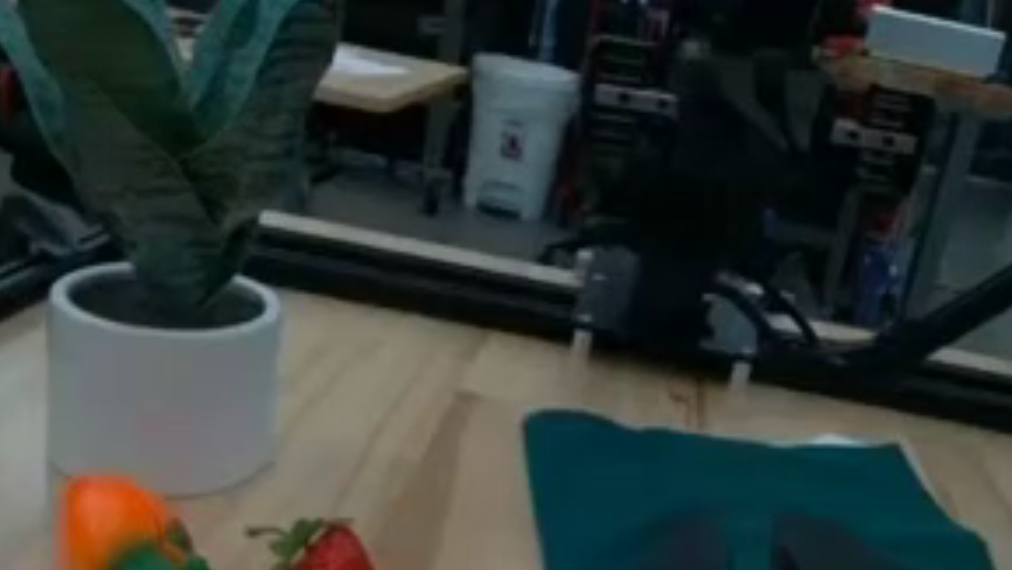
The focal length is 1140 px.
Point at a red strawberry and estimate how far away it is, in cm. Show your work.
Position in the image: (327, 568)
Opposite edges: (271, 566), (372, 566)
Size in the image = 372 - 271 = 101 px
True size ≈ 3.9 cm
Distance = focal length × true size / size in the image = 1140 × 3.9 / 101 = 44.0 cm
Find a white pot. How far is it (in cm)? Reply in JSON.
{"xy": [162, 393], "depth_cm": 46.3}
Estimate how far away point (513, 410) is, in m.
0.64
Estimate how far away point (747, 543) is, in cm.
53.5
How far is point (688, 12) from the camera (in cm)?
63.4
